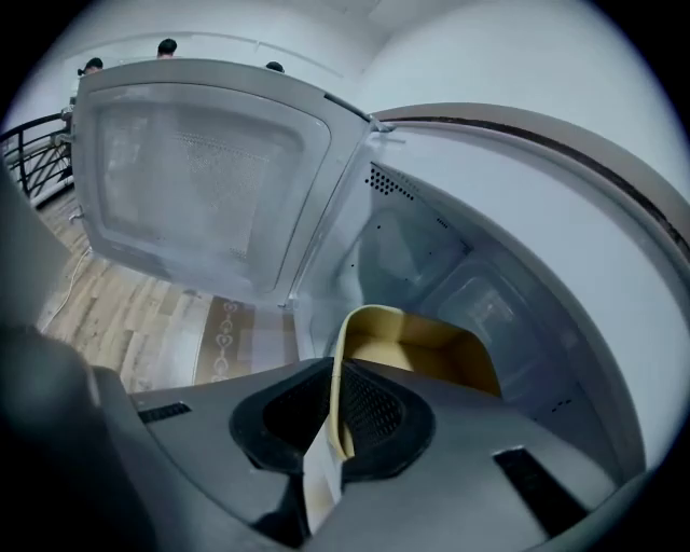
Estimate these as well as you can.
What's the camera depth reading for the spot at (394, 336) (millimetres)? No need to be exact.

Approx. 153 mm

